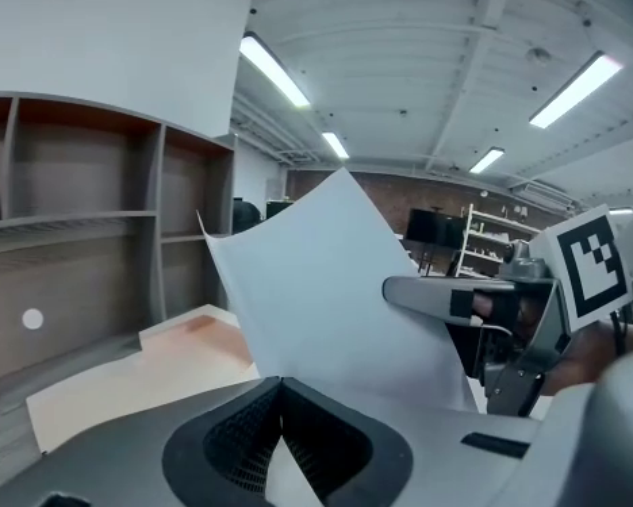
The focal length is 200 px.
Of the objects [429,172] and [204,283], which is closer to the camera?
[204,283]

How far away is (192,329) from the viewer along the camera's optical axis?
49.2cm

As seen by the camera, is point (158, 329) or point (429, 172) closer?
point (158, 329)

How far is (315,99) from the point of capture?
8.670 feet

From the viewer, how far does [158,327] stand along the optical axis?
0.394m

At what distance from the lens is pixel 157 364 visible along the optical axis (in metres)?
0.334

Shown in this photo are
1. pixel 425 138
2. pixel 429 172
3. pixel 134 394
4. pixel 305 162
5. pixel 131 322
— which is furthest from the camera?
pixel 305 162

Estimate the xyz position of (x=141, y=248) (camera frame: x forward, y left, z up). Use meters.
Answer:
(0.415, 0.453, 0.026)

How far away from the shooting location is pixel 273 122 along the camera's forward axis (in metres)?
3.175

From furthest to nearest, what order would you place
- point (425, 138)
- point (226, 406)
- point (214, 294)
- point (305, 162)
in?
1. point (305, 162)
2. point (425, 138)
3. point (214, 294)
4. point (226, 406)

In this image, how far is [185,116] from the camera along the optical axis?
502 mm

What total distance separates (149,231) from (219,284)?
1.060 ft

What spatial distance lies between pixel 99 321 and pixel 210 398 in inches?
23.40

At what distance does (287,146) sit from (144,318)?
4514 mm

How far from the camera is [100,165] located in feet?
1.004

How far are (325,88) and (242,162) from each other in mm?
2240

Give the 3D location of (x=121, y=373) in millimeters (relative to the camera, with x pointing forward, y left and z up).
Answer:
(263, 406, -251)

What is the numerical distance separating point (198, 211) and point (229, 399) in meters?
0.688

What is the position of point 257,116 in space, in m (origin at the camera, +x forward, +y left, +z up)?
(3.004, 0.886, 2.299)

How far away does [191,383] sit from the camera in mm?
319

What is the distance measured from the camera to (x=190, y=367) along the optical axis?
14.28 inches

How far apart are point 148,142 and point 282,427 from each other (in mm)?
597

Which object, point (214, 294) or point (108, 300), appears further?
point (214, 294)
